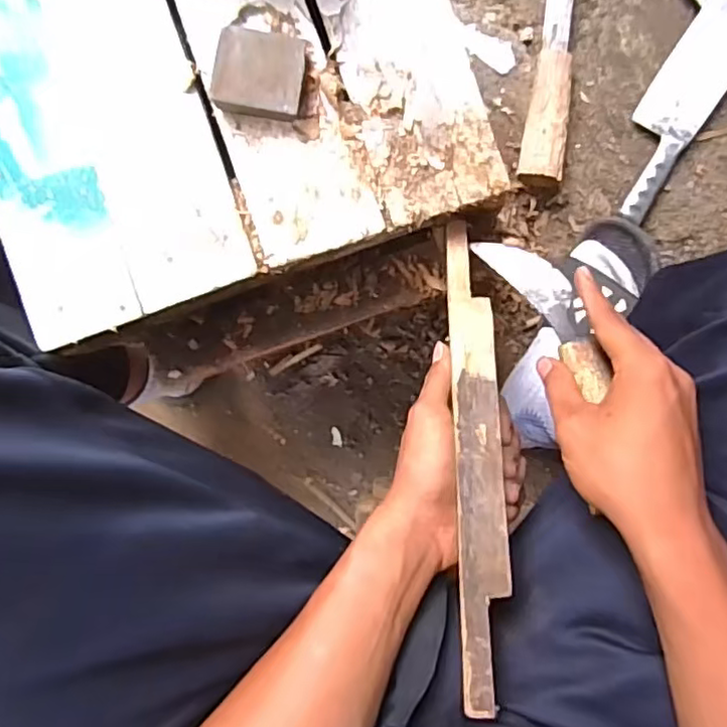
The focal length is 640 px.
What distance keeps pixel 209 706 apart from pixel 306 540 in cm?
9.9

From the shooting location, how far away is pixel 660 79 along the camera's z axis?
0.696 meters

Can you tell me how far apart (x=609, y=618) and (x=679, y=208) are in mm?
539

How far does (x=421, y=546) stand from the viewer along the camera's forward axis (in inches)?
15.75

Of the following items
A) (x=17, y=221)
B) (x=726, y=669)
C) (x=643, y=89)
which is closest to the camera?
(x=726, y=669)

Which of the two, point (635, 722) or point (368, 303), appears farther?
point (368, 303)

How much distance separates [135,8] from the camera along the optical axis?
42.9 centimetres

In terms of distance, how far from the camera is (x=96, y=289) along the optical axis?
0.441 metres

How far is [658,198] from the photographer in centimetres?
72.4

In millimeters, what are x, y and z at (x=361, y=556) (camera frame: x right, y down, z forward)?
(0, 113, 388)

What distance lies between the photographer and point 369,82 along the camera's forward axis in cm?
40.8

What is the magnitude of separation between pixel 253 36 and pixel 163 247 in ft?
0.485

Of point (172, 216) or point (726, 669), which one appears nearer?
point (726, 669)

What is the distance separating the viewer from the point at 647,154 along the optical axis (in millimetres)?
722

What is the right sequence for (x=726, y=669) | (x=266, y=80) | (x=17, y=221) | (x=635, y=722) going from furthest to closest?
(x=17, y=221), (x=266, y=80), (x=635, y=722), (x=726, y=669)

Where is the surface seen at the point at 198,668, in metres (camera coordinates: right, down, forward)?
(-0.086, 0.161, 0.361)

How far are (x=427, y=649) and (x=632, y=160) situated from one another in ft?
1.966

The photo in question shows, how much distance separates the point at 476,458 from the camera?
0.388 meters

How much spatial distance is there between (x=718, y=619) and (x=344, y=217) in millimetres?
308

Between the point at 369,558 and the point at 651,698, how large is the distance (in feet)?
0.560

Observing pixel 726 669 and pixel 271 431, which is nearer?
pixel 726 669

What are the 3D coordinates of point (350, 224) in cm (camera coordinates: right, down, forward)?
(-0.8, -9.3, 41.9)

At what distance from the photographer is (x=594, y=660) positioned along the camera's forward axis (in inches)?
14.53
